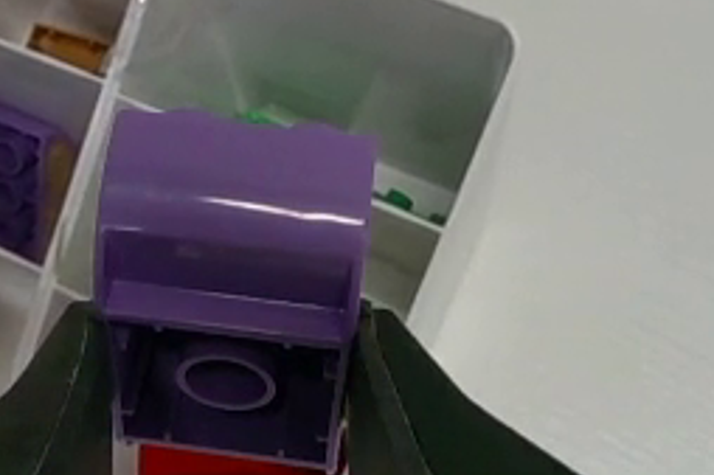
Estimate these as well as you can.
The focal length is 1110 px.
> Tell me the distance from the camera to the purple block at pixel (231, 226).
The camera is 0.126 m from the purple block at pixel (231, 226).
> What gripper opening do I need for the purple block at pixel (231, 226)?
Looks like 0.032 m.
